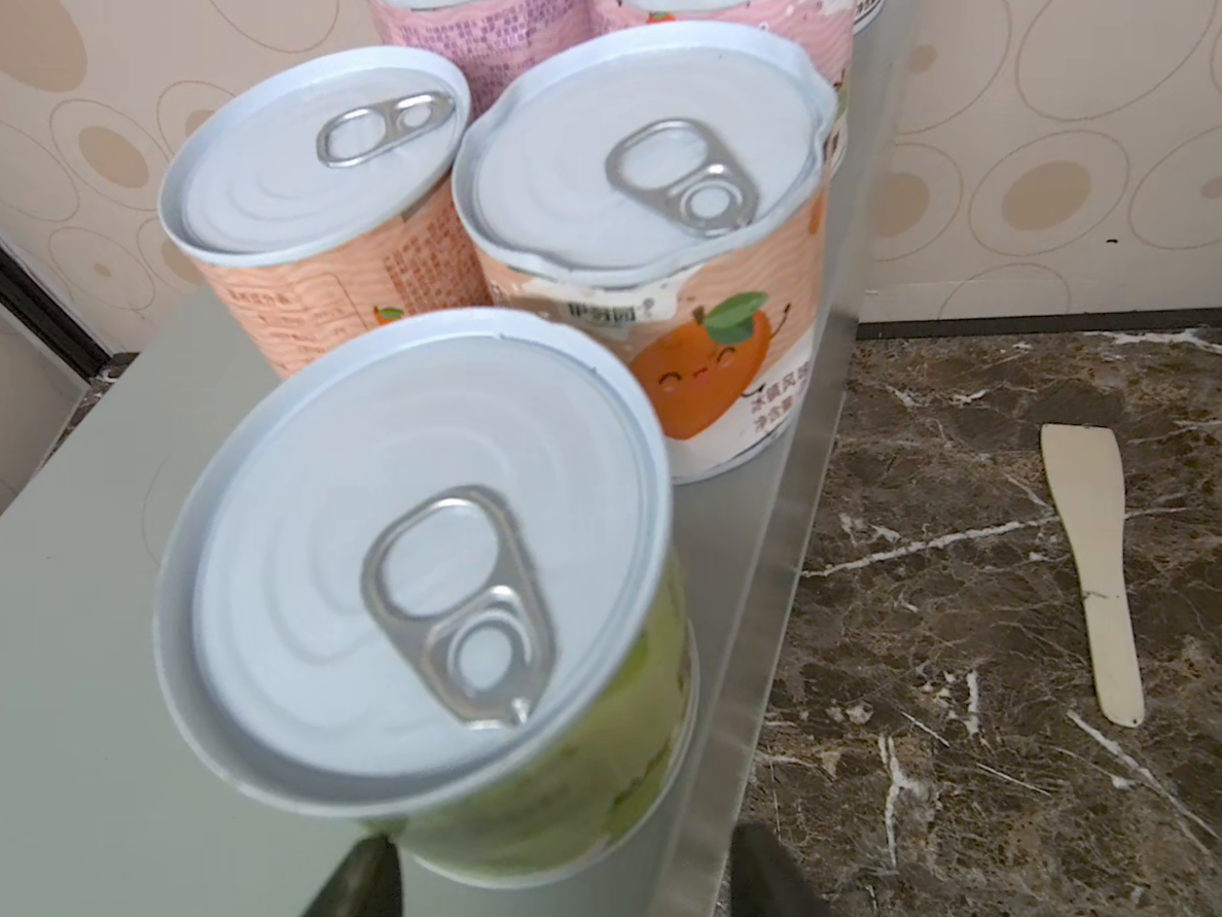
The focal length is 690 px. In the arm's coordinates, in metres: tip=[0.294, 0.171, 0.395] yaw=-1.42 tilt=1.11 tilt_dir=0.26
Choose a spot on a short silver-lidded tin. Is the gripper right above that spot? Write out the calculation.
Short silver-lidded tin: at (424, 650)
Going straight down, the gripper lands at: (601, 899)
Offset right in the picture: about -0.010 m
Offset up in the picture: about 0.019 m
Picture right, in the arm's axes = (cos(yaw), sin(yaw)) = (cos(-1.42), sin(-1.42)) = (0.150, -0.989)
Picture up, in the arm's axes = (-sin(yaw), cos(yaw)) = (0.989, 0.150)
Move = offset right * picture right + offset up * picture up = -0.010 * (0.150, -0.989) + 0.019 * (0.989, 0.150) = (0.017, 0.013) m
New position = tip + move = (0.294, 0.171) + (0.017, 0.013) = (0.311, 0.184) m
Length of the move = sqrt(0.017^2 + 0.013^2) = 0.021 m
Lined up (within 0.02 m)? 0.021 >= 0.02, so no
